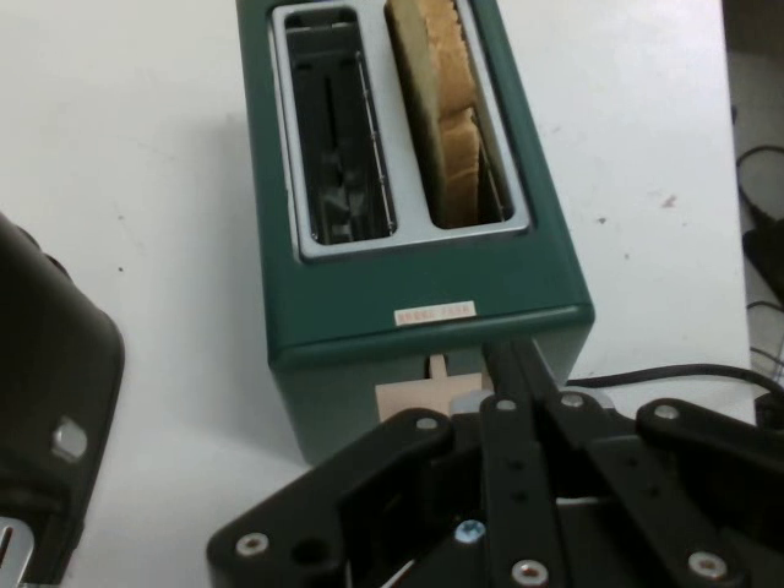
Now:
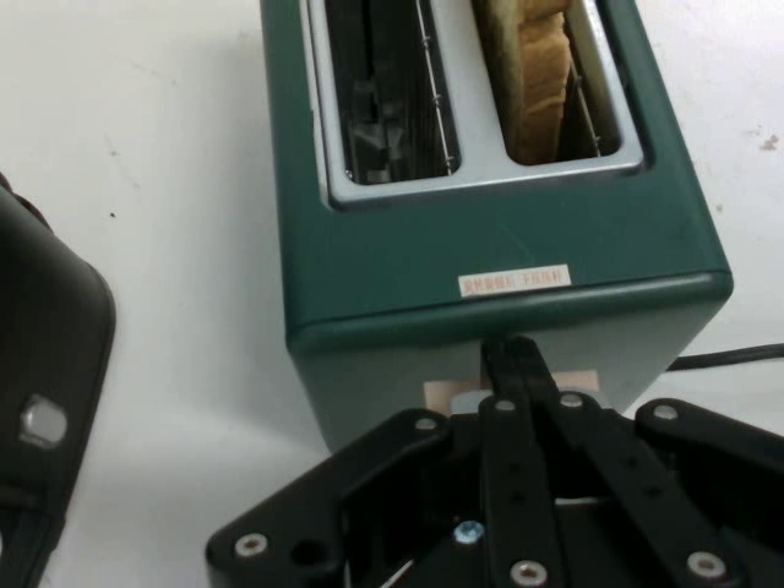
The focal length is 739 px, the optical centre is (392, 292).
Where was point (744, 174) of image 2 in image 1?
[648, 227]
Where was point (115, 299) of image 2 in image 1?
[125, 341]
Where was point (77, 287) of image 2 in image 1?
[96, 329]
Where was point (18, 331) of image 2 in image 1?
[52, 364]
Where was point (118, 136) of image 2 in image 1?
[124, 203]
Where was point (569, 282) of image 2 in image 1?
[474, 313]
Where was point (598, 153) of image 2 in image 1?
[502, 218]
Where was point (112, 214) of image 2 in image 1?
[120, 269]
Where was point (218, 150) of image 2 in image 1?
[210, 213]
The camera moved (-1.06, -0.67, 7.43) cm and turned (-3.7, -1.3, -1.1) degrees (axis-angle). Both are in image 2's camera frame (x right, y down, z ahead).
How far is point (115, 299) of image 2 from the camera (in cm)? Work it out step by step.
Match in image 1: (125, 341)
Lens distortion: small
Corrected for the turn = (125, 341) rotated by (3.7, 1.3, 1.1) degrees = (144, 288)
Parallax in x = 144 - 115 = 29 px
Pixels from centre = 144 - 392 = -248 px
Depth = (focal length * move right - pixels from centre * move ahead) / parallax = (739 * (-1.06) - (-248) * 7.43) / 29 = (-783.34 - (-1842.64)) / 29 = 1059.3 / 29 = 36.5 cm
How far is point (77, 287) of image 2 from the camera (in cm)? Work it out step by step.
Match in image 1: (96, 329)
Lens distortion: small
Corrected for the turn = (96, 329) rotated by (3.7, 1.3, 1.1) degrees = (115, 276)
Parallax in x = 115 - 77 = 38 px
Pixels from centre = 115 - 392 = -277 px
Depth = (focal length * move right - pixels from centre * move ahead) / parallax = (739 * (-1.06) - (-277) * 7.43) / 38 = (-783.34 - (-2058.11)) / 38 = 1274.77 / 38 = 33.5 cm
